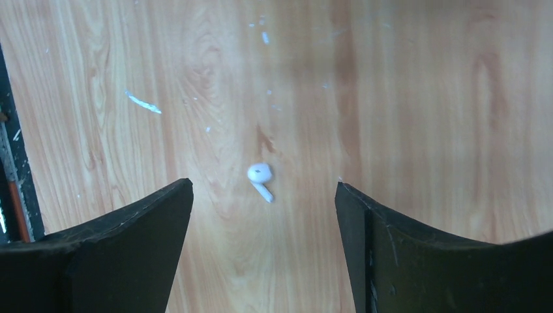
**Figure out whether the point at <163, 284> or the point at <312, 184> is nearer the camera.**
The point at <163, 284>.

**Let me know the depth of the point at <325, 199>.**
8.4 in from the camera.

**How far back from the lens is the point at <475, 219>?**
8.0 in, roughly.

**Is the camera more than 1 in away from the point at <454, 247>? (Y/N)**
Y

**Can you tell how far the point at <343, 278> is from the camera?**
Its depth is about 8.8 in.

**Could you work out the distance between the point at <312, 184> and the point at <325, 199>?**
roughly 0.6 in

